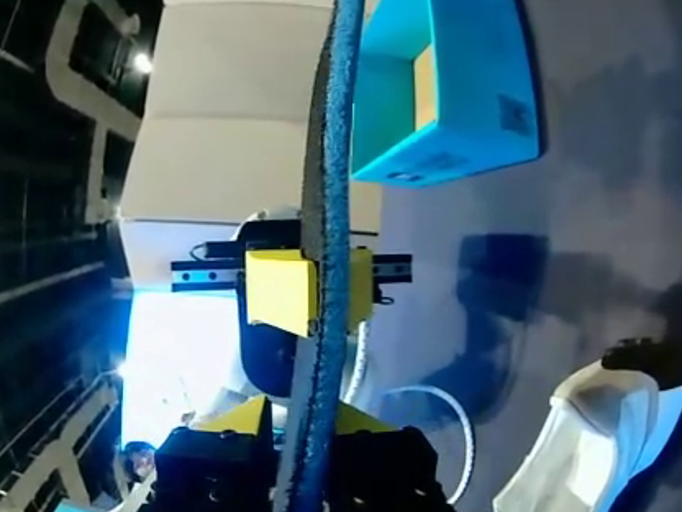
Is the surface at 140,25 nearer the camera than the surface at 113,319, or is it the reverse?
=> surface at 140,25
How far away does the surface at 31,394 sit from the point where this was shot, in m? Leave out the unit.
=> 3.01
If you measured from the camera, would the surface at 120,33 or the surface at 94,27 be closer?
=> surface at 94,27
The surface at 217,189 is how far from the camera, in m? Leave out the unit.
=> 1.74
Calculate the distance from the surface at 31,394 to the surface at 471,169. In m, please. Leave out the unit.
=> 5.44
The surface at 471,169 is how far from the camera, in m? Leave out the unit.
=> 0.46
